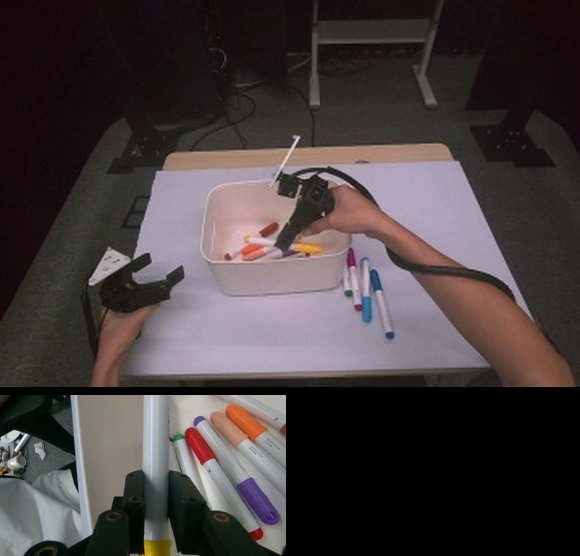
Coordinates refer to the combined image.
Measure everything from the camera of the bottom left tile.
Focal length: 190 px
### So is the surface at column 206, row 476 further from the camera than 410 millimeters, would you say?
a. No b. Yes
a

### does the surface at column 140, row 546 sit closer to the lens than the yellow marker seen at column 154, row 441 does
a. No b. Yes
b

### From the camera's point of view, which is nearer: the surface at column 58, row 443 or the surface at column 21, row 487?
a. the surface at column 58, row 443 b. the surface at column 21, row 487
b

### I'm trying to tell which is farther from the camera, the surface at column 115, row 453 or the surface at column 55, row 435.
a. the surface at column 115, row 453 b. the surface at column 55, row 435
b

